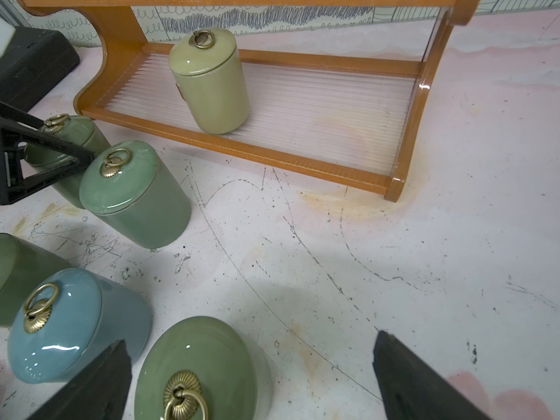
fingers to the sage green canister @ x=204, y=381 forward along the gripper's pointing direction	23 mm.
the blue canister @ x=80, y=311 side relative to gripper (left/right)	Left.
shift to point the fingers at the sage green canister @ x=204, y=381	26 mm to the left; 55 mm down.
the blue canister @ x=80, y=311 ahead of fingertips along the gripper's pointing direction	68 mm.
